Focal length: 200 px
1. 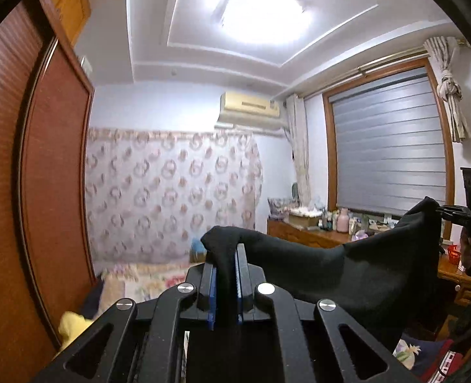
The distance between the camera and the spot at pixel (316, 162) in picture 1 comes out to 7.7 feet.
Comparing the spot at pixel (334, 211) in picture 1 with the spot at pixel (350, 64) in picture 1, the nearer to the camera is the spot at pixel (350, 64) in picture 1.
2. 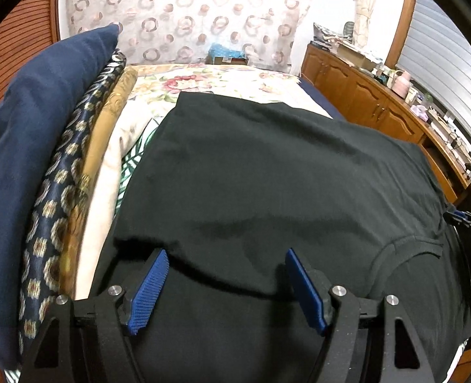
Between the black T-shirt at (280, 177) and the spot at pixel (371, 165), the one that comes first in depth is the black T-shirt at (280, 177).
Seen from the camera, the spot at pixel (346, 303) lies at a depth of 0.2 feet.
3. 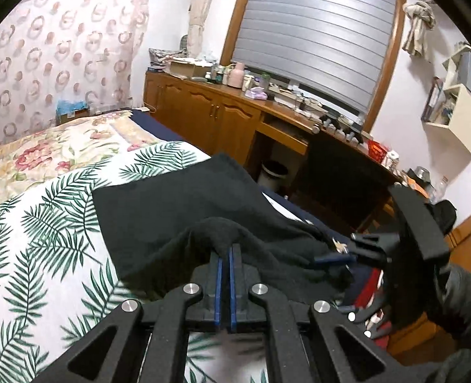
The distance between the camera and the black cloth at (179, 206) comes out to 0.8 feet.
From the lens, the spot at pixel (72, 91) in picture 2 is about 0.3 feet away.
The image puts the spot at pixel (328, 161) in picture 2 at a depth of 0.6 feet.
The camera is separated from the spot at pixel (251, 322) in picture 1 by 0.2 feet.
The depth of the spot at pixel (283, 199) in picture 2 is 0.5 feet.
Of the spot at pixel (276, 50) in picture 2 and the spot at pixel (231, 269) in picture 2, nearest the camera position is the spot at pixel (231, 269) in picture 2.
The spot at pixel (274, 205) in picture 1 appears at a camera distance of 8.3 feet.
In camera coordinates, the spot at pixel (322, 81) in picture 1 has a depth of 6.4 feet.
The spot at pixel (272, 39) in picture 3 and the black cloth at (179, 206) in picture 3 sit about 5.9 feet from each other.
